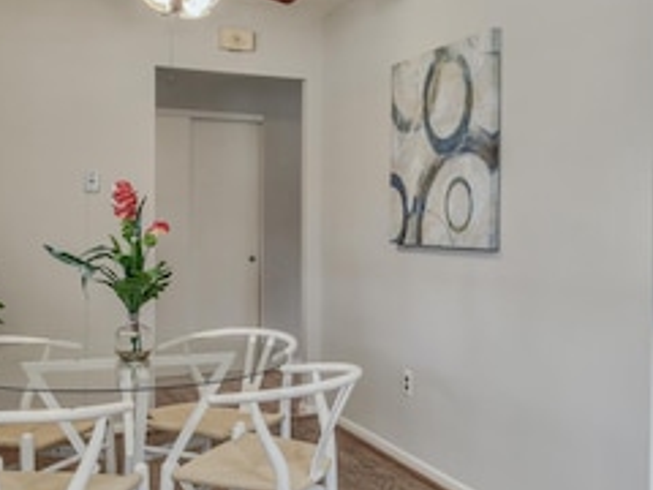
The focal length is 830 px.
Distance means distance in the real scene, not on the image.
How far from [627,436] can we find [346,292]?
221 centimetres

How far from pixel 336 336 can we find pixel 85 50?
2.10 metres

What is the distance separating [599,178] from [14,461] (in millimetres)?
2468

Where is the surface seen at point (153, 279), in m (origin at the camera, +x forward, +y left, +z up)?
(2.72, 0.55, -0.10)

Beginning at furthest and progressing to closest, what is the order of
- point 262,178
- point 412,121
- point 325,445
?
point 262,178
point 412,121
point 325,445

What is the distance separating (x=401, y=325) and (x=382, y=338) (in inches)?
8.9

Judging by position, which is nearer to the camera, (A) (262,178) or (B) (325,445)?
(B) (325,445)

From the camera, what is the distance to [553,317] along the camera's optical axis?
298 centimetres

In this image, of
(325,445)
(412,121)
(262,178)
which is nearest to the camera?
(325,445)

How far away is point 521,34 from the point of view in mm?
3131

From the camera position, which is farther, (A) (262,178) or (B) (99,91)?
(A) (262,178)

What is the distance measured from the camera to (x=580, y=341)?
9.33ft

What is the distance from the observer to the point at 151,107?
463 centimetres

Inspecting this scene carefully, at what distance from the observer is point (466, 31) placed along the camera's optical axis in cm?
349

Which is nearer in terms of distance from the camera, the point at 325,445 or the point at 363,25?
the point at 325,445

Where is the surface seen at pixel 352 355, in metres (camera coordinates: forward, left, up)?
(4.62, -0.16, -0.60)

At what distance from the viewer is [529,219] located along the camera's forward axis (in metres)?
3.10

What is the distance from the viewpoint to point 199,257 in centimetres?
626

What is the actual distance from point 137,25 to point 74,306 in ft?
5.14

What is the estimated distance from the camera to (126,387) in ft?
8.08

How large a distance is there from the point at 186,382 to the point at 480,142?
153 cm

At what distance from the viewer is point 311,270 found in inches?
198

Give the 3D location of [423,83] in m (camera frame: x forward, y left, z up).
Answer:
(3.80, -0.46, 0.76)
